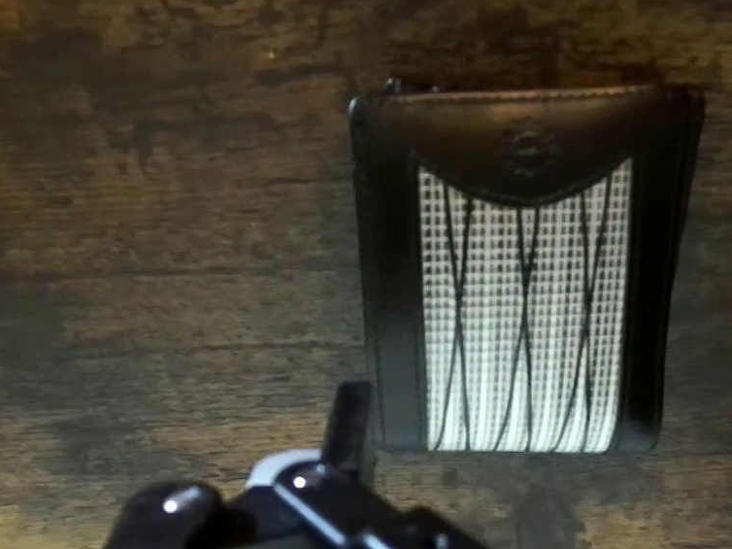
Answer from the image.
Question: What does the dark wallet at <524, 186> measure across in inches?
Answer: 3.5 inches.

